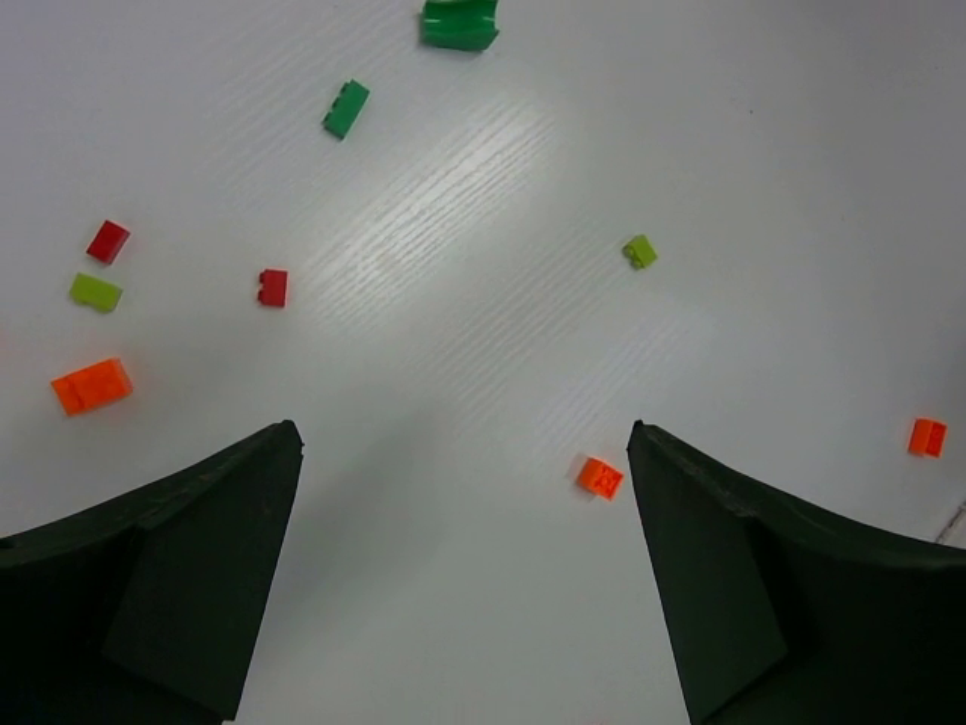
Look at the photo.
Q: After a horizontal flip of this frame, like a selfie preview, where would the orange lego at (101,384) appear: left or right?
A: right
Q: A scan reads the image's pixels row by row starting from the bottom. Which does it reach first, the red lego at (112,234) or the orange lego at (101,384)?
A: the orange lego
Q: Is the orange lego at (101,384)'s pixel x-coordinate greater than half the image width?
A: no
Q: If the photo were read like a map with north at the top, which of the red lego at (112,234) or the orange lego at (101,384) would be further north?
A: the red lego
